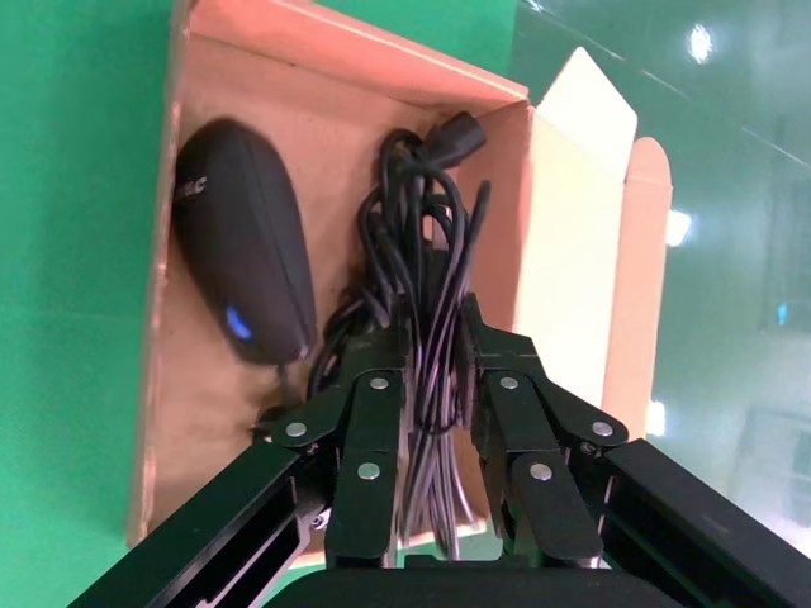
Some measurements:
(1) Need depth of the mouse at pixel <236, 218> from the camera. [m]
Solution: 0.224 m
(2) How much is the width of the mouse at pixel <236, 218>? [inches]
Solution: 2.1 in
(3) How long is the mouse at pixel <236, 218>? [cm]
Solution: 11.0 cm
